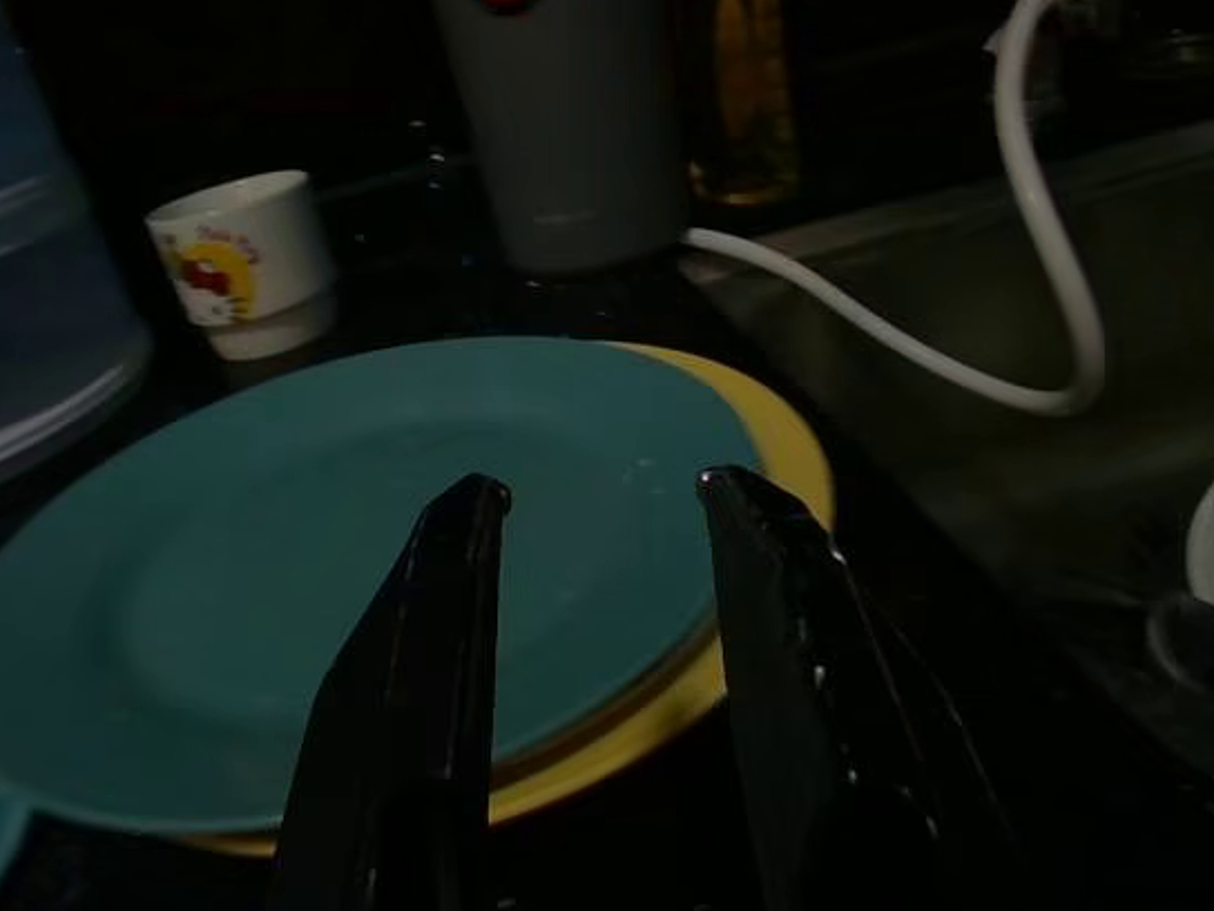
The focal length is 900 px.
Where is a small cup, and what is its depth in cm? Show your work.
Position in the image: (237, 242)
Edges: (176, 291), (323, 245)
Size in the image = sqrt((323 - 176)^2 + (291 - 245)^2) = 154 px
Actual size: about 7.6 cm
Distance from the camera = focal length * actual size / size in the image = 900 * 7.6 / 154 = 44.4 cm
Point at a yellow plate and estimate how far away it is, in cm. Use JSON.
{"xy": [683, 686], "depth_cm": 17.5}
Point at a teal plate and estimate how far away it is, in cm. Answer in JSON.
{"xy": [139, 653], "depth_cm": 23.3}
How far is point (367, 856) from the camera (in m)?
0.06
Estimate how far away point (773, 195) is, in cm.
51.7
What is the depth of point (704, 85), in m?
0.49
